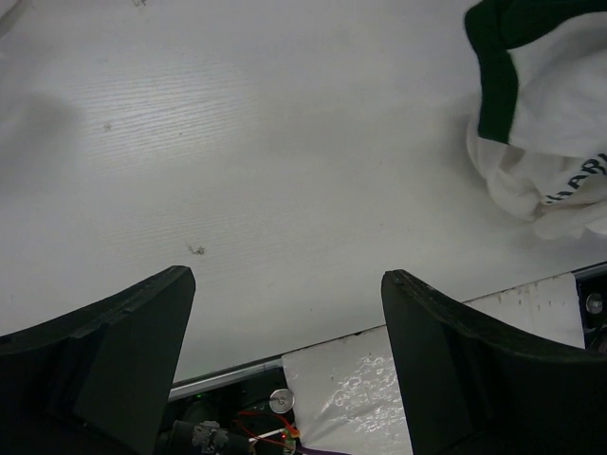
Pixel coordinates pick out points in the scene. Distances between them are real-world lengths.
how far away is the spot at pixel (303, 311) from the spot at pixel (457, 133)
11.4 in
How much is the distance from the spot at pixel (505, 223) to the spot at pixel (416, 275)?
5.4 in
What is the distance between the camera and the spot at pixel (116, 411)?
3.5 in
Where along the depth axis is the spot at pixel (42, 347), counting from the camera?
2.6 in
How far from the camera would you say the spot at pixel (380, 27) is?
17.1 in
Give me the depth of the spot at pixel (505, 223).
18.7 in
